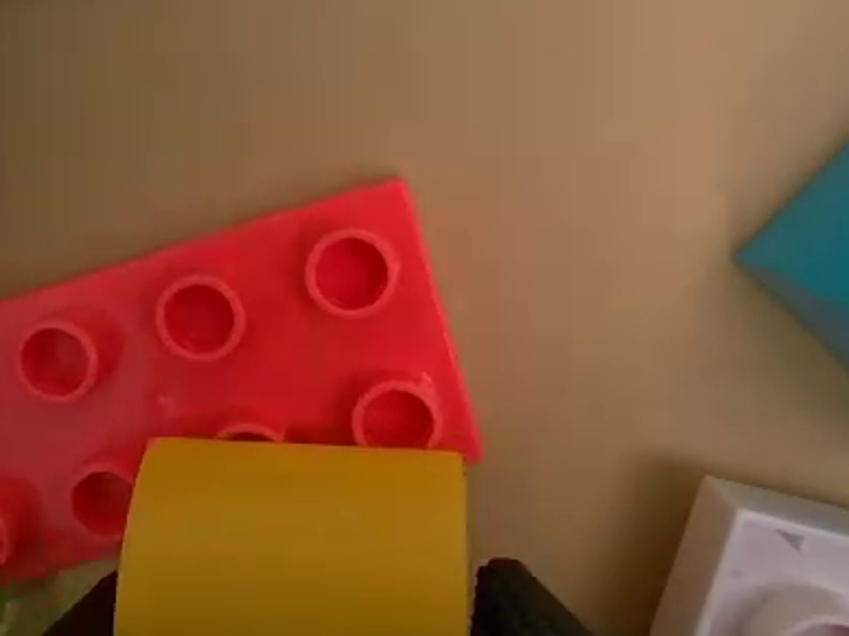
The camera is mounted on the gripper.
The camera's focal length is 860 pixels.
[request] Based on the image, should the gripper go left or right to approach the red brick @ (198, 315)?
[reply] left
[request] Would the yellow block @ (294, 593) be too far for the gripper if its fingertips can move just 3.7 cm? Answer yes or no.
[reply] no
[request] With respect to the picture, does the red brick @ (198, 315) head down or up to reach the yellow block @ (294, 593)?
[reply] down
